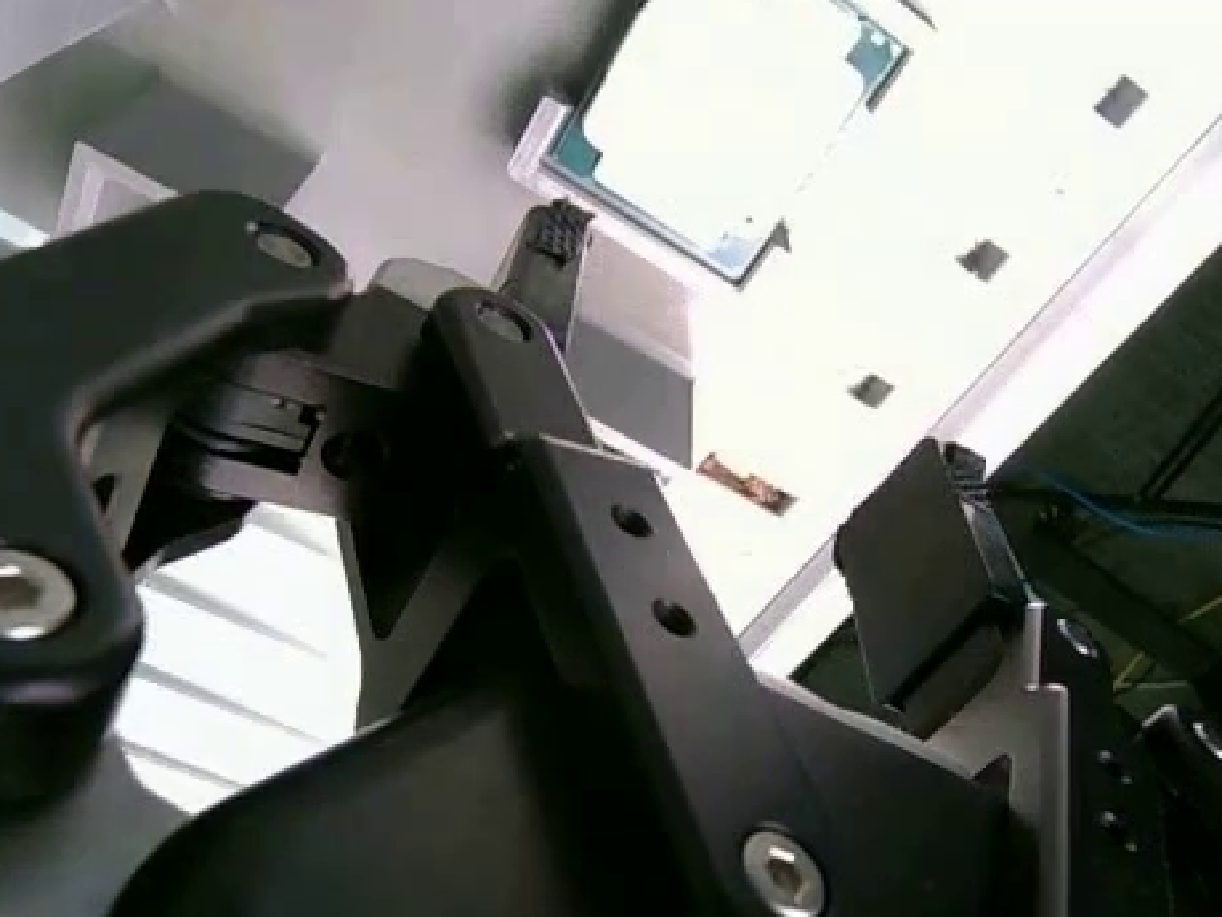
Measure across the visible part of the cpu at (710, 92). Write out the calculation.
True span: about 4.5 cm
Endpoints: (628, 34), (820, 171)
Span in pixels = sqrt((820 - 628)^2 + (171 - 34)^2) = 236 px
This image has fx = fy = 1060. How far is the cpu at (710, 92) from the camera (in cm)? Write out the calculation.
Distance = focal length * true span / span in pixels = 1060 * 4.5 / 236 = 20.2 cm
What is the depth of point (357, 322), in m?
0.110
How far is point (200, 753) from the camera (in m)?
0.347
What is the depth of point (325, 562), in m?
0.292
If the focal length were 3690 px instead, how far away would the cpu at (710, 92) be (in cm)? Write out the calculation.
Distance = focal length * true span / span in pixels = 3690 * 4.5 / 236 = 70.4 cm
